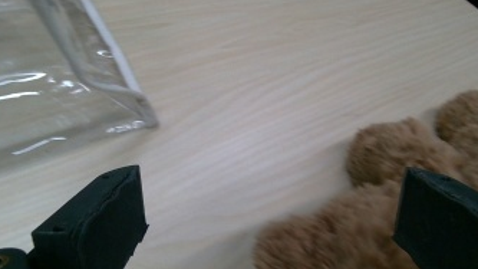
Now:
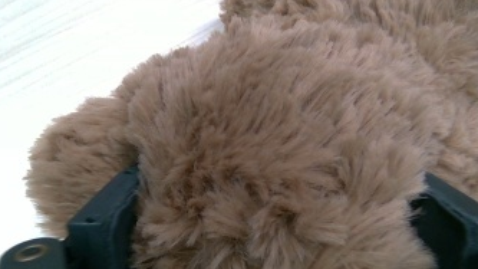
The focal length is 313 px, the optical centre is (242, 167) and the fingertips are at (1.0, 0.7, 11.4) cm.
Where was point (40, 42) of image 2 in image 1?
[211, 146]
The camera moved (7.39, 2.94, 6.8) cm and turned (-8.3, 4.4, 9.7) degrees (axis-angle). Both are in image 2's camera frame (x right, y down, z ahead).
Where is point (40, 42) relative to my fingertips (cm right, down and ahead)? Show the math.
Match in image 1: (211, 146)
Lens distortion: small
With the camera's turn undone = (211, 146) rotated by (8.3, -4.4, -9.7) degrees = (179, 107)
Disparity in x = 179 − 40 = 139 px
Pixels from centre = 179 − 242 = -63 px
Depth = (focal length × move right − pixels from centre × move ahead) / disparity = (313 × 7.39 − (-63) × 6.8) / 139 = (2313.07 − (-428.4)) / 139 = 2741.47 / 139 = 19.7 cm
Right of the camera ≈ -12.9 cm
Down from the camera ≈ -7.9 cm
From the fingertips = (right, down, depth) − fingertips = (-12.9, -7.9, 19.7) − (1.0, 0.7, 11.4) = (-13.9, -8.6, 8.3) cm
Between the fingers? no
